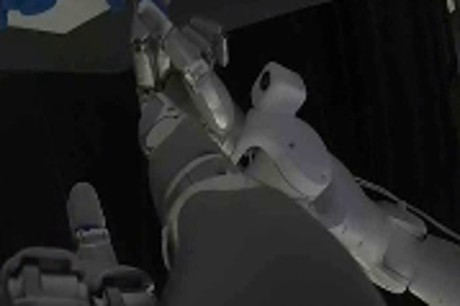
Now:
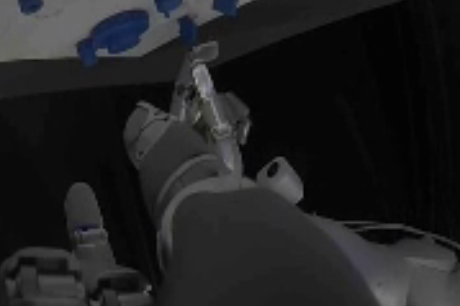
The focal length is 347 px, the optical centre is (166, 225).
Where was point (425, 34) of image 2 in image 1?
[366, 39]
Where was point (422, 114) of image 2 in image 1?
[362, 116]
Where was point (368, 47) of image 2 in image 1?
[309, 49]
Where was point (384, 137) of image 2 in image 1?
[323, 138]
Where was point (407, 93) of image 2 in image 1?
[347, 96]
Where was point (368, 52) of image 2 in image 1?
[309, 54]
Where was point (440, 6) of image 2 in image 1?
[382, 12]
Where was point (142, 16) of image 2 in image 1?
out of view
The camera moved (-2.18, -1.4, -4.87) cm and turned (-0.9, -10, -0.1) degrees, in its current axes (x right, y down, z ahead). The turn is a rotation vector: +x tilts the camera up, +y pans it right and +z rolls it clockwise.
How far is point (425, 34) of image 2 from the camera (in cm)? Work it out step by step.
Match in image 1: (366, 39)
Lens distortion: too large to triangulate
Estimated depth ≈ 114.7 cm
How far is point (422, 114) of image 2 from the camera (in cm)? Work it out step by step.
Match in image 1: (362, 116)
Lens distortion: too large to triangulate
Estimated depth ≈ 117.9 cm
